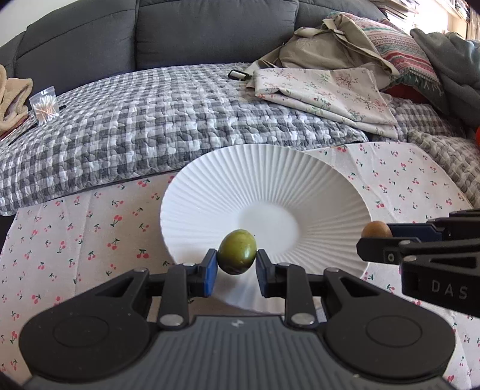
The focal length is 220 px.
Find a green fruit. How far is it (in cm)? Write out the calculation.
Location: (237, 251)
Edge pixels: (220, 245), (254, 258)
Apparent size = √((254 - 220)² + (258 - 245)²) = 36 px
Physical size ≈ 2.4 cm
Depth = focal length · physical size / apparent size = 220 · 2.4 / 36 = 14.7 cm
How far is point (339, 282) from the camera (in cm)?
8.0
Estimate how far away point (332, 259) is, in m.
0.193
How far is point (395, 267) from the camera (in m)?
0.204
